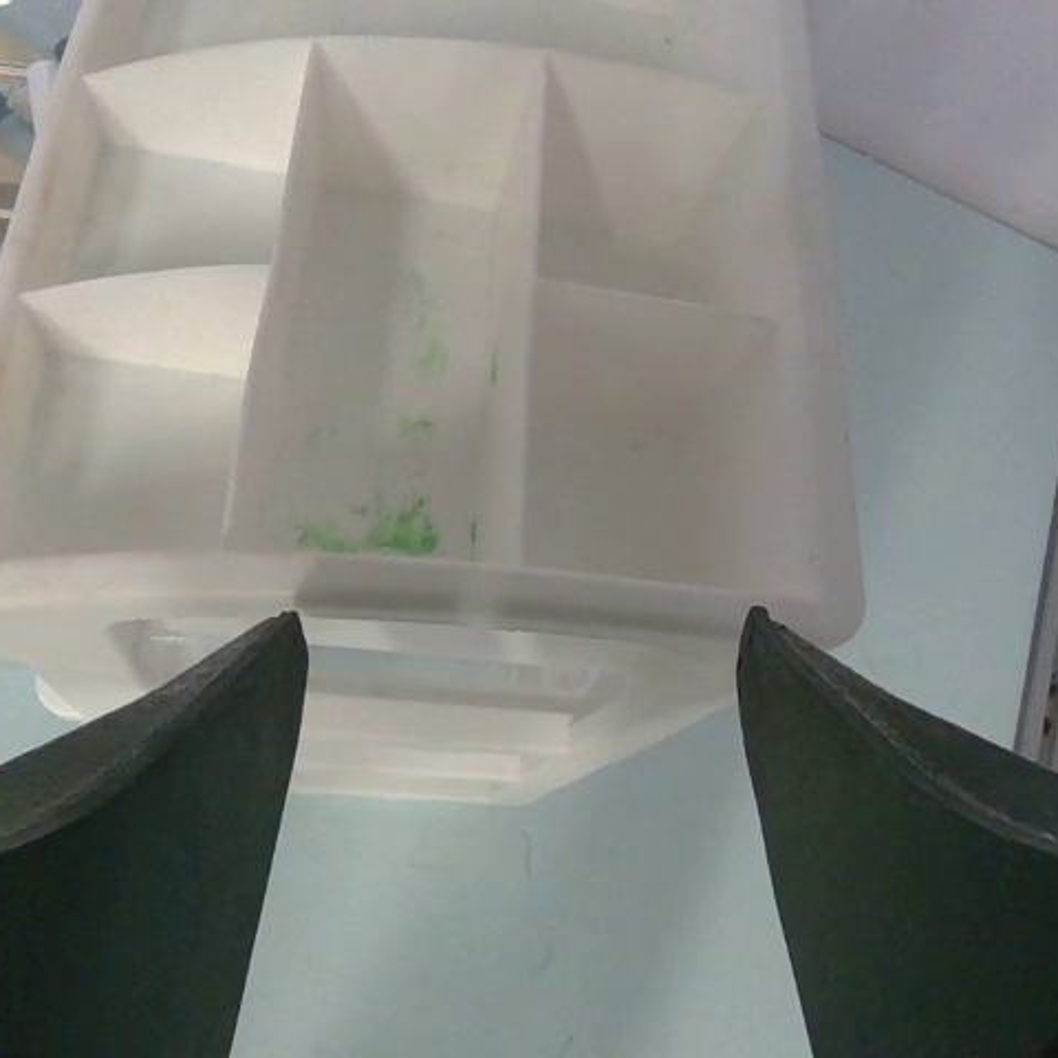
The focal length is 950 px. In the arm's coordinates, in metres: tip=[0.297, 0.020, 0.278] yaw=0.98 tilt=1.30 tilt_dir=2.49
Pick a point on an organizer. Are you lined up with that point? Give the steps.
Organizer: at (406, 375)
Spot straight below the gripper: (509, 649)
Offset right in the picture ≈ -0.016 m
Offset up in the picture ≈ 0.080 m
Picture right, in the arm's axes = (cos(yaw), sin(yaw)) = (cos(0.98), sin(0.98)) = (0.557, 0.830)
Picture up, in the arm's axes = (-sin(yaw), cos(yaw)) = (-0.830, 0.557)
Move = offset right × picture right + offset up × picture up = -0.016 × (0.557, 0.830) + 0.080 × (-0.830, 0.557) = (-0.075, 0.031) m
New position = tip + move = (0.297, 0.020) + (-0.075, 0.031) = (0.222, 0.051) m
Length of the move = √((-0.075)² + 0.031²) = 0.081 m
Lined up (within 0.02 m)? 0.081 ≥ 0.02, so no
